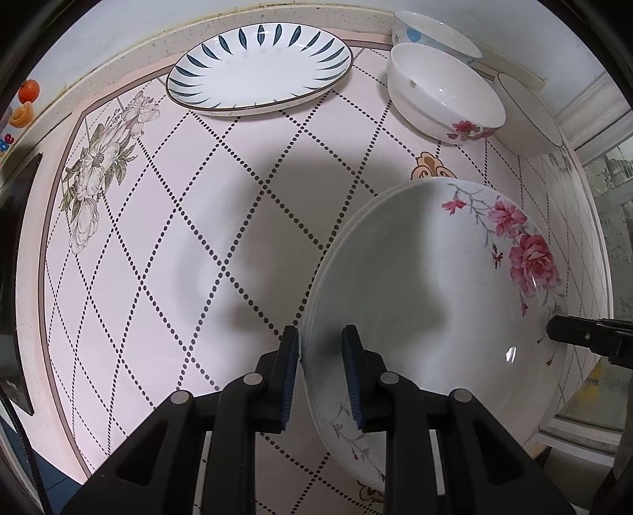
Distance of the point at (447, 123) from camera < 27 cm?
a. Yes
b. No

a

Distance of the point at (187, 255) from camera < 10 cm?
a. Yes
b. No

b

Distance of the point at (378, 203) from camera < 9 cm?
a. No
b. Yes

a

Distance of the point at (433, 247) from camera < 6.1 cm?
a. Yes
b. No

b

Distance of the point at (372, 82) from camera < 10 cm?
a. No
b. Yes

a

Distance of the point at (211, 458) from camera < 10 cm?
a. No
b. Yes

b

